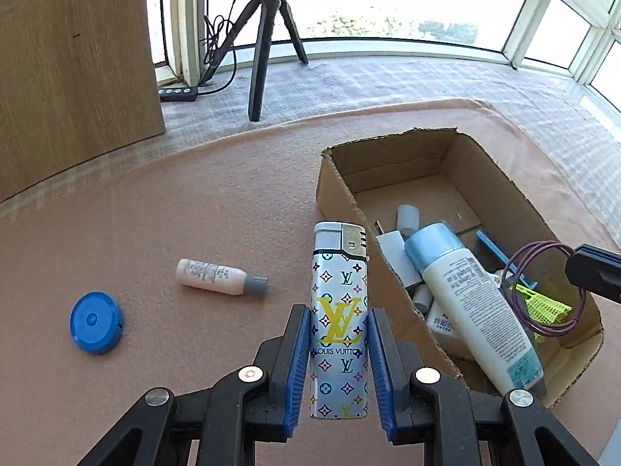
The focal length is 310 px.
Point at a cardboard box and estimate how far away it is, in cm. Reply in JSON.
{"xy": [439, 171], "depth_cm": 34.7}
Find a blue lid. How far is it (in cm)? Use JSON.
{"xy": [96, 322], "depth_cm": 17.8}
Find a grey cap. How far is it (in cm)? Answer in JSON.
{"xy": [256, 286], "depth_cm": 22.3}
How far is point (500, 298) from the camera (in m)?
0.197
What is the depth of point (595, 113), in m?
0.809
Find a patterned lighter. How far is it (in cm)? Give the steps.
Location: (341, 373)
Edges: (312, 320), (366, 321)
Apparent span = √((366 − 312)² + (321 − 320)²) = 54 px
Physical span ≈ 2.1 cm
Distance from the camera = focal length × physical span ÷ apparent span = 310 × 2.1 ÷ 54 = 12.1 cm
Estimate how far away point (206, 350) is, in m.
0.202
